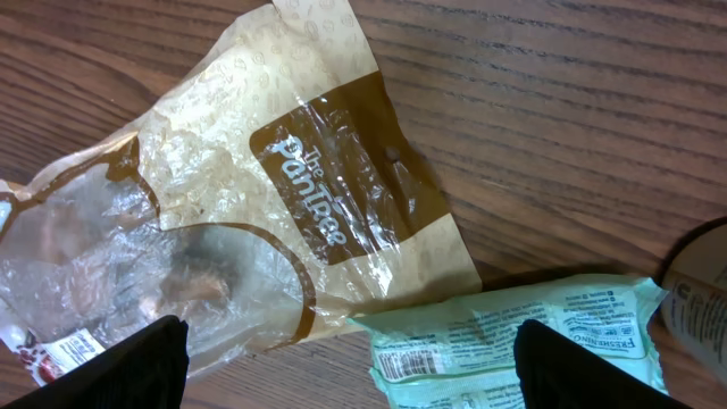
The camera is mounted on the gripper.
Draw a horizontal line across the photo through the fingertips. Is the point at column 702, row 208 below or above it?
In the photo, the point at column 702, row 208 is above the fingertips.
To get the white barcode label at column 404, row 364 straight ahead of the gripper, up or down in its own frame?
It's down.
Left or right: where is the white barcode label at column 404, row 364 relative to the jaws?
I'd say right.
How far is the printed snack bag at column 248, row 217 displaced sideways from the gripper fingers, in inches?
Approximately 2.0 in left.
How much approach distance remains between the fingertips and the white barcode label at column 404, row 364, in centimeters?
4.6 cm.
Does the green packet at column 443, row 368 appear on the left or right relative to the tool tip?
Looks like right.
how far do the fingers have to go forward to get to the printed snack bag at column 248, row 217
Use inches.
2.9 in along the approach axis.
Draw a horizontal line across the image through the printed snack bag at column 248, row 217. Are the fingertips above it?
No.
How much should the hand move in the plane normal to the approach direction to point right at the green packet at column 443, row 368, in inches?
You'd move 1.4 in right and 2.3 in down.
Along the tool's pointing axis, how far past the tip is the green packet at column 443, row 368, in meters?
Roughly 0.042 m ahead of the tips.
